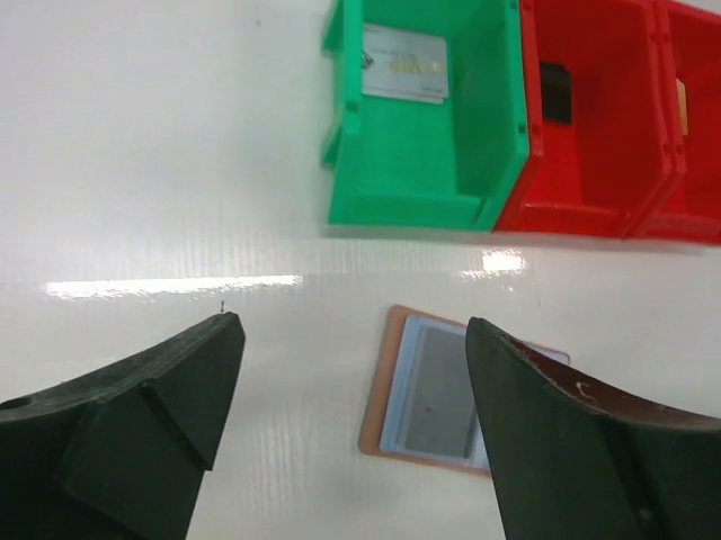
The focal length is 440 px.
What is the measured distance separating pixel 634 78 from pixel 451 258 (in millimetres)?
197

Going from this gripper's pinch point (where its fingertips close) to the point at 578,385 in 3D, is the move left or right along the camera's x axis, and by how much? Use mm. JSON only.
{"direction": "right", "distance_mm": 48}

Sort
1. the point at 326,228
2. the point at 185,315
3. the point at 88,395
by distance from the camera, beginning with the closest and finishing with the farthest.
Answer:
the point at 88,395
the point at 185,315
the point at 326,228

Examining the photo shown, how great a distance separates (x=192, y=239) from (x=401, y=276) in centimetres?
14.7

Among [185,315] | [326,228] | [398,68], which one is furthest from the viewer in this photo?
[398,68]

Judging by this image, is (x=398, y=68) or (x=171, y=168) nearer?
(x=171, y=168)

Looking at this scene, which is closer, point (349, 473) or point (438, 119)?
point (349, 473)

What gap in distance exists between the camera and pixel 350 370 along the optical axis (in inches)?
12.11

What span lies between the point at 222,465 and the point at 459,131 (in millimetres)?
293

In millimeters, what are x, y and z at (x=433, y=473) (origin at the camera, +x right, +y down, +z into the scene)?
(55, 148, 314)

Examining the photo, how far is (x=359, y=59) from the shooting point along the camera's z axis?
0.260m

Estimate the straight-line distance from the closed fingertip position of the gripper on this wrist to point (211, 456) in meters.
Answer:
0.058

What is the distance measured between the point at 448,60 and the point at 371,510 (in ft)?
1.138

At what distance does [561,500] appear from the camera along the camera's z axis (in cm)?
7.7

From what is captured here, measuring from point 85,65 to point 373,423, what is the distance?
1.009ft

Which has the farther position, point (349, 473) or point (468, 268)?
point (468, 268)

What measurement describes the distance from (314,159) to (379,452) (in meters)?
0.214

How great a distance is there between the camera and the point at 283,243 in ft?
1.016

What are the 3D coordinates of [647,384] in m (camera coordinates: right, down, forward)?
(0.249, 0.102, 0.373)

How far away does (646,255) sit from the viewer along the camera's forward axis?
15.43 inches

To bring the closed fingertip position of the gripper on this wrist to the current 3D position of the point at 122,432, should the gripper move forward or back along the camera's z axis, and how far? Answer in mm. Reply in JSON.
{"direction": "back", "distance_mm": 67}

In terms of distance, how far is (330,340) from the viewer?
1.008ft

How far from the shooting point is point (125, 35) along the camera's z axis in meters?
0.307

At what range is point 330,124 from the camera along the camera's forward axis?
335mm

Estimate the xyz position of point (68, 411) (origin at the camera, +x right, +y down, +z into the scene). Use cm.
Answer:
(-4.4, 2.3, 6.9)

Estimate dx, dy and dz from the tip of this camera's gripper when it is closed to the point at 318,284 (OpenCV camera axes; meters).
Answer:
(-0.022, -0.004, 0.161)

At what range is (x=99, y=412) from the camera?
0.249ft
